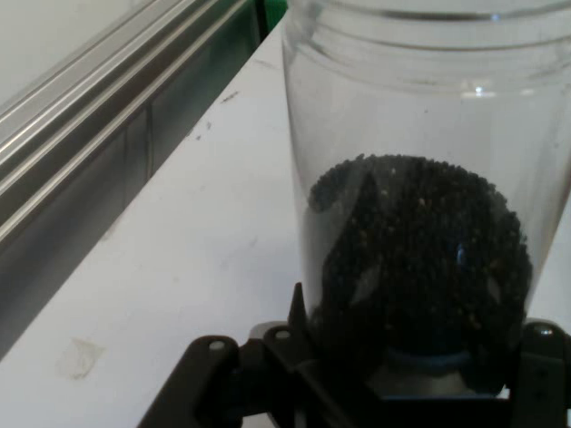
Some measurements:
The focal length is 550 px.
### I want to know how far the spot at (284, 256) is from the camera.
About 297 mm.

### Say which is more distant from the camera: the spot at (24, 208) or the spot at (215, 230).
The spot at (24, 208) is more distant.

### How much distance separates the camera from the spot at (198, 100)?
It's roughly 812 mm from the lens.

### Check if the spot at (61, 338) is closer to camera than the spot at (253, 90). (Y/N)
Y.

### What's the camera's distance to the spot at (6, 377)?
260 mm.

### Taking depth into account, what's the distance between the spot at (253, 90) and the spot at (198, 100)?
About 398 mm, straight-line.

